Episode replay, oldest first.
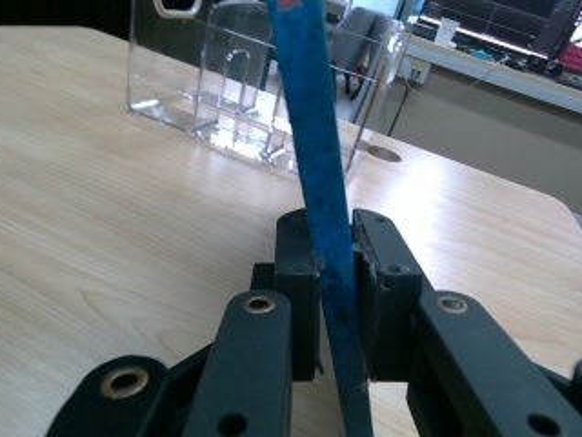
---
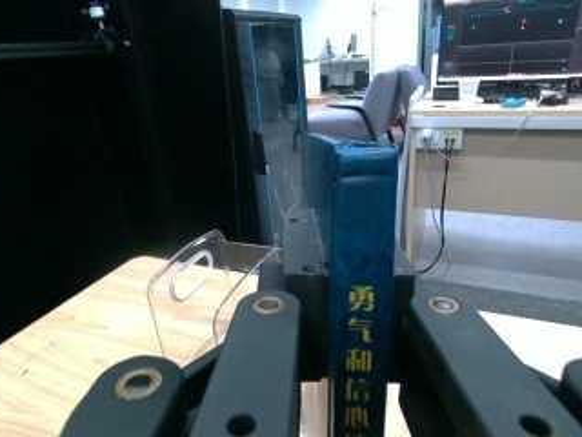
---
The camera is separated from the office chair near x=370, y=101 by 3415 millimetres.
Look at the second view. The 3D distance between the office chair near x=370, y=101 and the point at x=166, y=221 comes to 2347 millimetres.
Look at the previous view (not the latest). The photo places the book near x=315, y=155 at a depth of 73 millimetres.
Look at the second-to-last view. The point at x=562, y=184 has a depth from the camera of 1531 millimetres.
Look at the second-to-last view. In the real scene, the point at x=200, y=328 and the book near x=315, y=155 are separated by 154 millimetres, point to point.
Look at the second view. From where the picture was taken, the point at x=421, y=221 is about 1817 millimetres away.
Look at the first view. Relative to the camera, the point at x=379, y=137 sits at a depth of 567 millimetres.
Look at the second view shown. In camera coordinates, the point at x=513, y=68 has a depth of 1676 millimetres.
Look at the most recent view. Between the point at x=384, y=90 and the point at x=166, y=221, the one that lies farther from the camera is the point at x=384, y=90.
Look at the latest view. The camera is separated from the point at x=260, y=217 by 1713 millimetres.
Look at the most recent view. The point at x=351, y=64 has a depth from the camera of 5058 millimetres.
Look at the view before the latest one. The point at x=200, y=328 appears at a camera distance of 201 millimetres.
